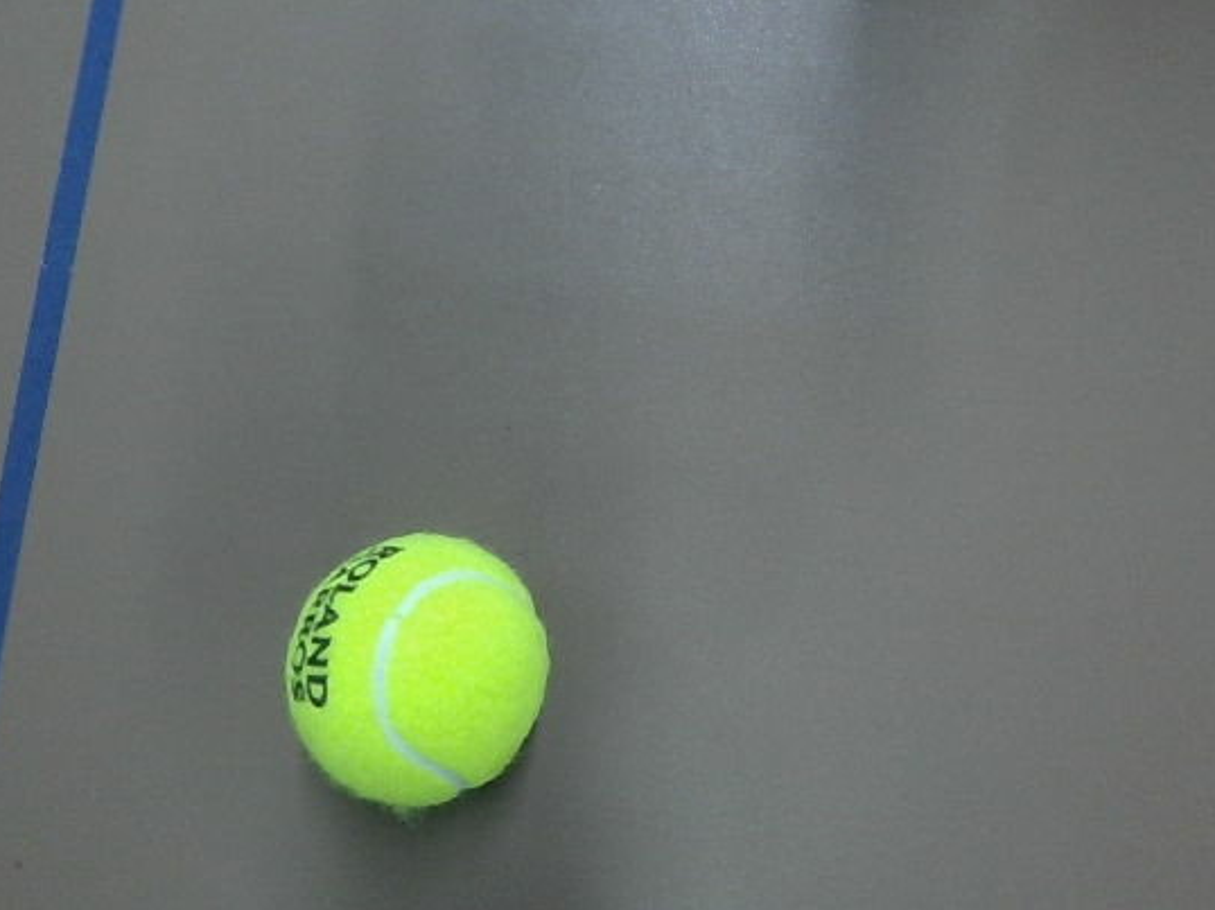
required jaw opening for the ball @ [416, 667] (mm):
67
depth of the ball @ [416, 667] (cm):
25.4
